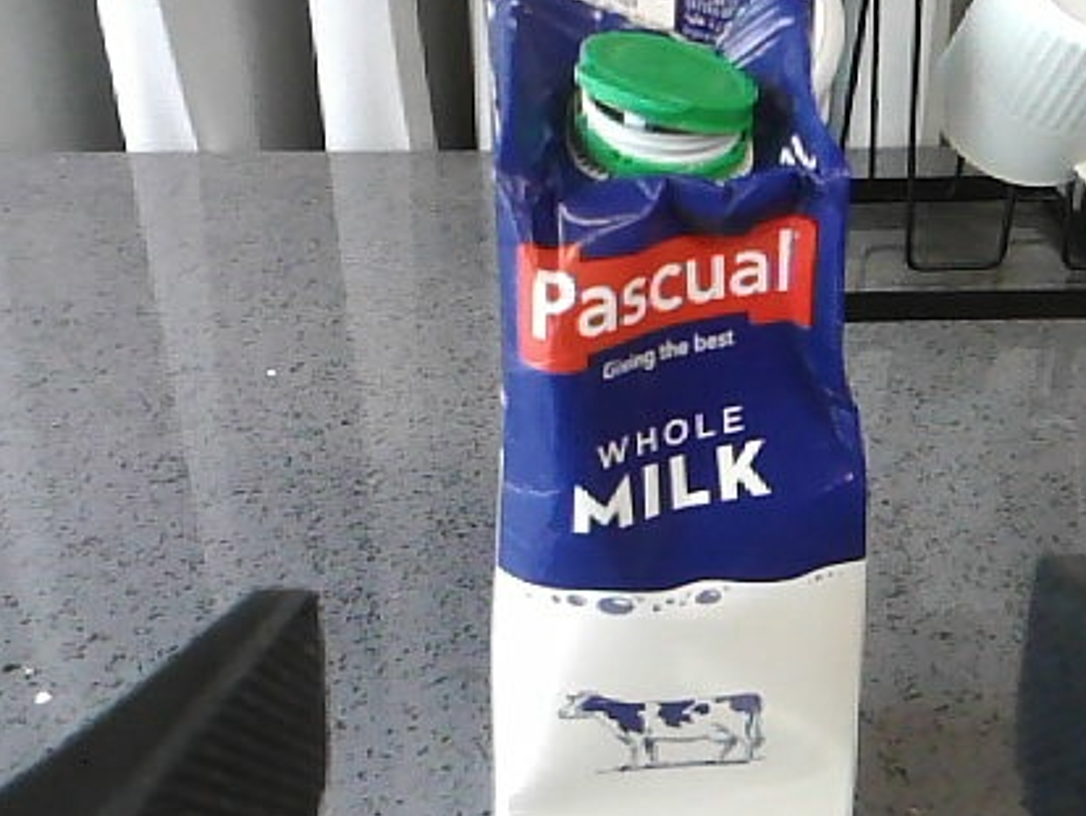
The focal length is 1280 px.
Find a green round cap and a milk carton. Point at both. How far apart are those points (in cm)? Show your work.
Green round cap: at (664, 80), depth ≈ 20.7 cm
Milk carton: at (683, 481), depth ≈ 22.2 cm
Offset in the image plane ≈ 6.6 cm
Depth offset = 22.2 - 20.7 = 1.5 cm
Distance = √(offset in the image plane² + depth offset²) = √(6.6² + 1.5²) = 6.8 cm
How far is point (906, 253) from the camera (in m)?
0.596
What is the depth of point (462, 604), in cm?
38.5
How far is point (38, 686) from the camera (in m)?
0.356
